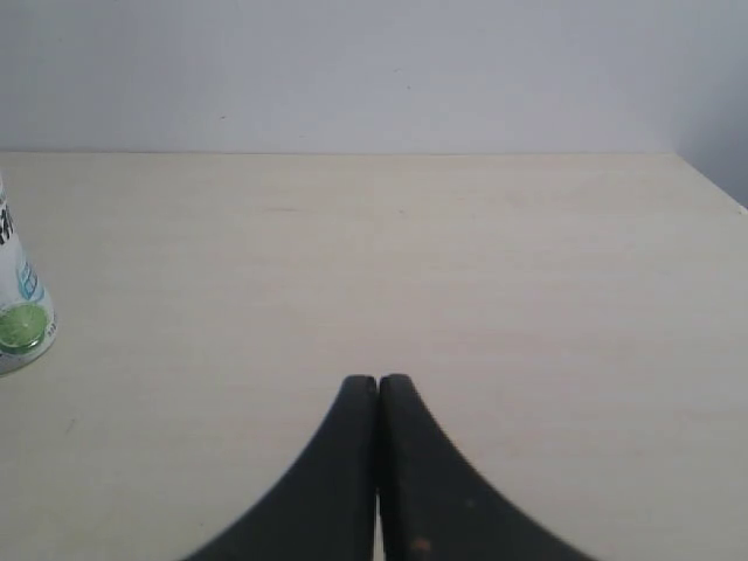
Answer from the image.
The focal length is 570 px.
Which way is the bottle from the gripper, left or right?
Left
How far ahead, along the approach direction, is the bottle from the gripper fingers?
Approx. 8.8 inches
